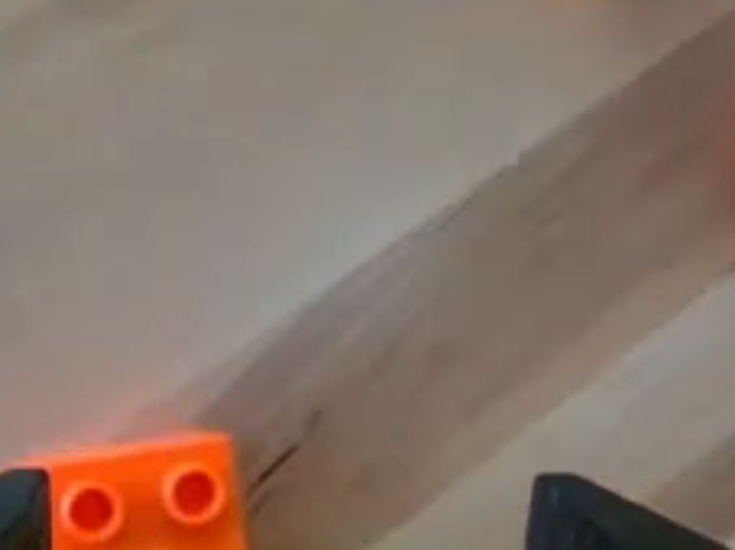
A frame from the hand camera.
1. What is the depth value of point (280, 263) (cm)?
Approx. 19.0 centimeters.
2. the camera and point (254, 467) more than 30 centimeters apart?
No.
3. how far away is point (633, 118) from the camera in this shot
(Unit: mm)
Approx. 217 millimeters.
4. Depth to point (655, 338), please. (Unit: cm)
Approx. 21.5 centimeters.
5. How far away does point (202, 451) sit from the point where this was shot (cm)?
Approx. 15.6 centimeters.
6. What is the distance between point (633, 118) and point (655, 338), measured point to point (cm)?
Approx. 4.3 centimeters.
